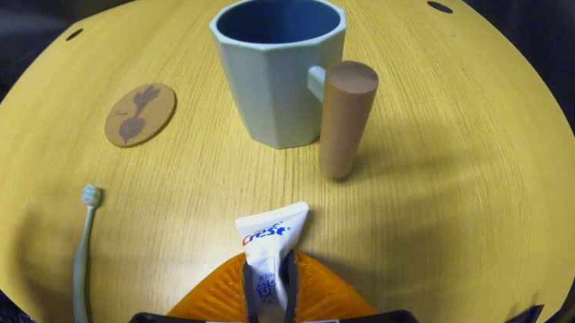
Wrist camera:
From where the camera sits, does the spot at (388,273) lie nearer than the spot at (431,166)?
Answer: yep
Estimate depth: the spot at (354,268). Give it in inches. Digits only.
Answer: 5.5
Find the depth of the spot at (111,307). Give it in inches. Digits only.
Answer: 4.8
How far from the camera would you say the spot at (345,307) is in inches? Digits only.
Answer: 3.2
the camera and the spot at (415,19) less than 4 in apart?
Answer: nope
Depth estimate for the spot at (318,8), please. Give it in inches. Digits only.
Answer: 5.1
